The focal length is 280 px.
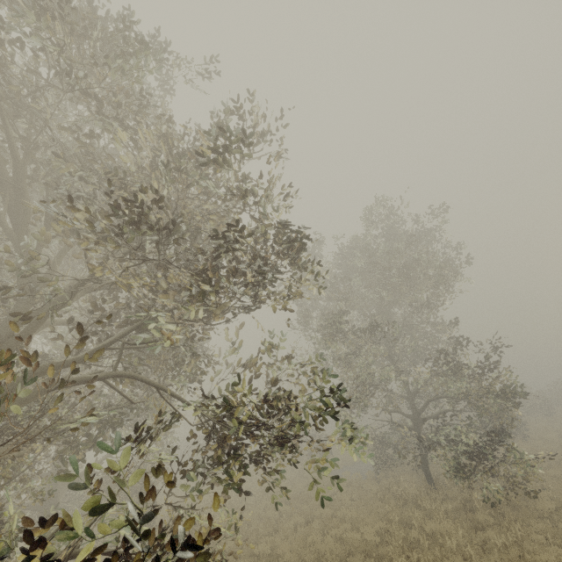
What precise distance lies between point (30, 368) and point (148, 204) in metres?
4.27

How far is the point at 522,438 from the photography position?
21.6 metres

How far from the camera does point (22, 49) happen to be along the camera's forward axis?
5.10 metres

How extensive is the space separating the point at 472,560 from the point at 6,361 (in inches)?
520

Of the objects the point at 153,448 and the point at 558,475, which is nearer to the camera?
the point at 153,448

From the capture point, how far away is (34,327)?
225 inches

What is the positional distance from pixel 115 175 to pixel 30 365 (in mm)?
3742

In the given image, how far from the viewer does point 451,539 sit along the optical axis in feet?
30.2

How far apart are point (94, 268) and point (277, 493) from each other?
761 inches

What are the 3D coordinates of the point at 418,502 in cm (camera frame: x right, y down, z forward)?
(632, 1019, 1291)

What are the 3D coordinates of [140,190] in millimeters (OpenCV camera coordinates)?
(-2015, -1295, 4043)

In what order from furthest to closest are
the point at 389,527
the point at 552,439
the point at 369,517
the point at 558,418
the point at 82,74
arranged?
the point at 558,418, the point at 552,439, the point at 369,517, the point at 389,527, the point at 82,74

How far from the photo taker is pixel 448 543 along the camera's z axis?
922cm

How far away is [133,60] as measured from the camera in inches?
203

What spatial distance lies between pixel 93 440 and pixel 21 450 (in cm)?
219

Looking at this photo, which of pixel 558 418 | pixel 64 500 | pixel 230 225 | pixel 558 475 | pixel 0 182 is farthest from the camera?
pixel 558 418

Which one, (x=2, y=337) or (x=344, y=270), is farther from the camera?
(x=344, y=270)

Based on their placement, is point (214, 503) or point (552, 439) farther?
point (552, 439)

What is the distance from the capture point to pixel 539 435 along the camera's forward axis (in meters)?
21.7

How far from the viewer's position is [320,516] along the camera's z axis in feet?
45.0

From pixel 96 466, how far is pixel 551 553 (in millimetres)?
12700

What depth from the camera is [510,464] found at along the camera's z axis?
10.8 m
